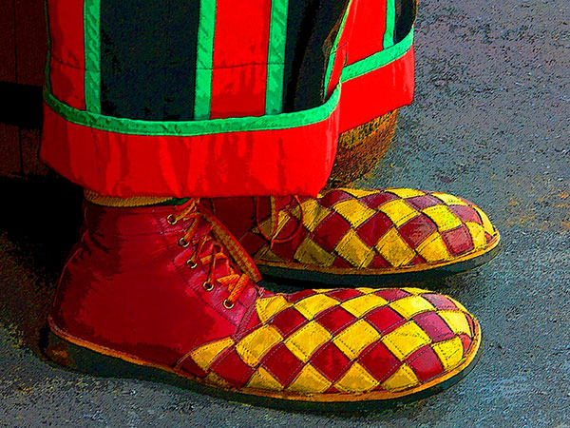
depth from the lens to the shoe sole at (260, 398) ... 44.3 inches.
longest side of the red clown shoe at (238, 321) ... 14.8 inches.
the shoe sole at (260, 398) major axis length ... 15.3 inches.
